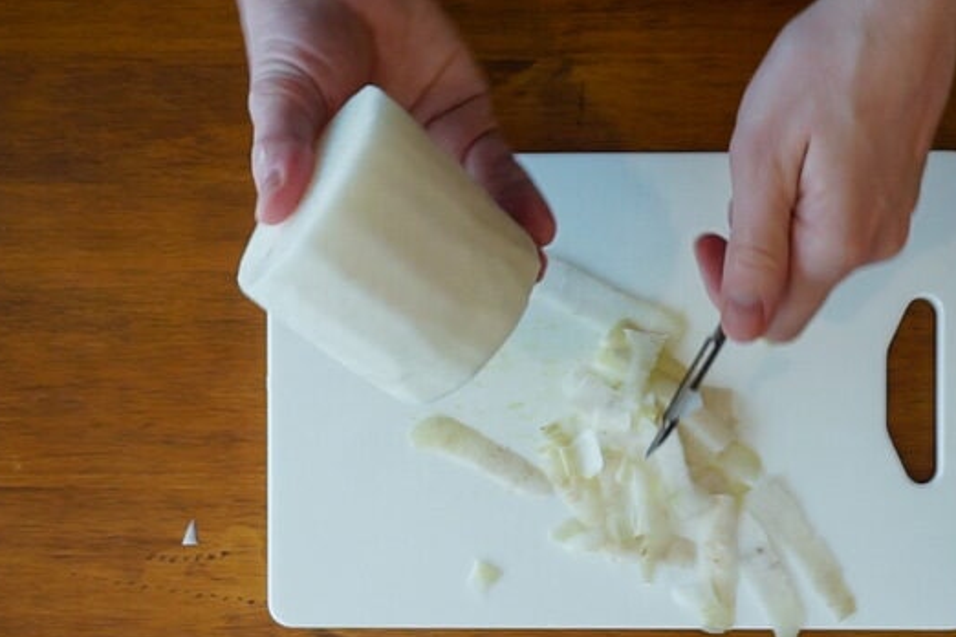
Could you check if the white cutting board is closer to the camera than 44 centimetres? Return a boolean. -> False
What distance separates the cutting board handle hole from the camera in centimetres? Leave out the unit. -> 94.3
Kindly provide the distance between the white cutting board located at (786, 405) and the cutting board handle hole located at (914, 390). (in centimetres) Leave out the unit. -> 6.6
